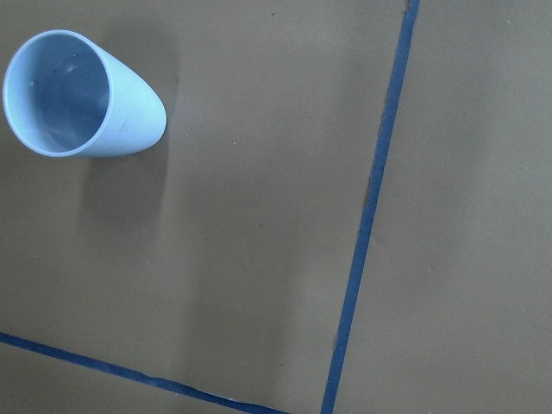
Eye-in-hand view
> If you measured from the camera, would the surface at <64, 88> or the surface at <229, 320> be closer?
surface at <64, 88>
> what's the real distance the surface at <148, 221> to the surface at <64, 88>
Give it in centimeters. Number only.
12.6
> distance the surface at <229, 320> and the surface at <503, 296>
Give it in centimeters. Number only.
22.6
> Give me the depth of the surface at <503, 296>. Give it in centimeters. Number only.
31.6
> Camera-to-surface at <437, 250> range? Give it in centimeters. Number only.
32.2
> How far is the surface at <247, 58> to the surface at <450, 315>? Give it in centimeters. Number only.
27.0
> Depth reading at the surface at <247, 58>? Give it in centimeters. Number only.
33.6
